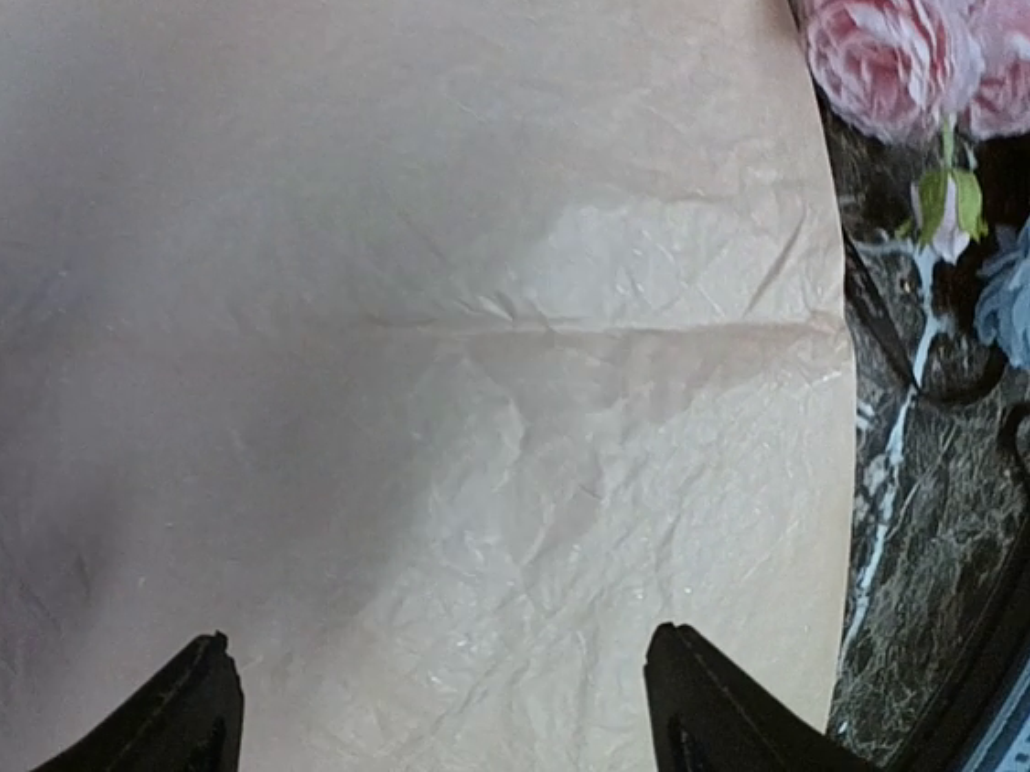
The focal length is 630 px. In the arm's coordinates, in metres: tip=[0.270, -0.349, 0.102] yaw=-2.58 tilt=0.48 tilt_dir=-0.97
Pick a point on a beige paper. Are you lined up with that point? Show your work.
Beige paper: pixel (350, 264)
Where the gripper would land: (449, 534)
Gap right in the picture ≈ -0.029 m
Gap up in the picture ≈ 0.082 m
Picture right, in the arm's axes = (cos(yaw), sin(yaw)) = (cos(-2.58), sin(-2.58)) = (-0.846, -0.533)
Picture up, in the arm's axes = (-sin(yaw), cos(yaw)) = (0.533, -0.846)
Move = gap right · picture right + gap up · picture up = -0.029 · (-0.846, -0.533) + 0.082 · (0.533, -0.846) = (0.068, -0.054) m
Goal = tip + move = (0.270, -0.349) + (0.068, -0.054) = (0.338, -0.403) m
Distance to move = √(0.068² + (-0.054)²) = 0.087 m
Lined up (within 0.02 m)? 0.087 ≥ 0.02, so no
